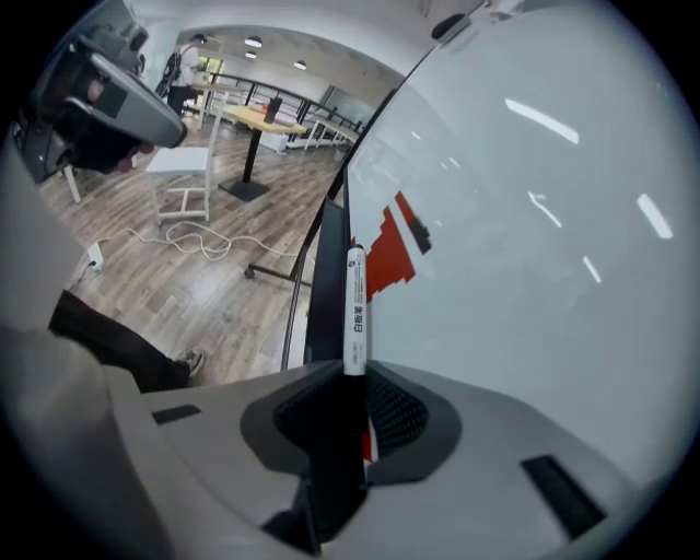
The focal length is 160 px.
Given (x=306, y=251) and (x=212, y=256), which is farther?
(x=212, y=256)

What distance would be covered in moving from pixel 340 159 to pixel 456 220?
4.473 m

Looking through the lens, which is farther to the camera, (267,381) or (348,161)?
(348,161)

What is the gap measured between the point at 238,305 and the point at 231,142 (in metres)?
2.872

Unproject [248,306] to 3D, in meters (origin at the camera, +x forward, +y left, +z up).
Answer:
(0.879, 0.625, -0.173)

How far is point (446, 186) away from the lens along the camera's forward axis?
130 millimetres

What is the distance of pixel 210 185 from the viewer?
1.202 metres

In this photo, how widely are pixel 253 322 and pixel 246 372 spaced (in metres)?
0.280

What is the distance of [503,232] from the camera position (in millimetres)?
80

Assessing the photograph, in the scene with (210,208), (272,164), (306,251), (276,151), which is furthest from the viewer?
(276,151)

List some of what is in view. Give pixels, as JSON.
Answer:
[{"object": "whiteboard marker", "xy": [356, 306]}]

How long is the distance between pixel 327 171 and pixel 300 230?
1995 mm

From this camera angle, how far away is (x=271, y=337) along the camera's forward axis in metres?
0.857

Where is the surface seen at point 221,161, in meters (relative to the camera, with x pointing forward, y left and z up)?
(1.479, 1.657, 1.453)

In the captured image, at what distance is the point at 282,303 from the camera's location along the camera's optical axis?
3.316ft

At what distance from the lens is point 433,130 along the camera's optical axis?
0.167 meters

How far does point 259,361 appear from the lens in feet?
2.458

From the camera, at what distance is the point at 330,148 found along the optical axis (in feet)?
12.992
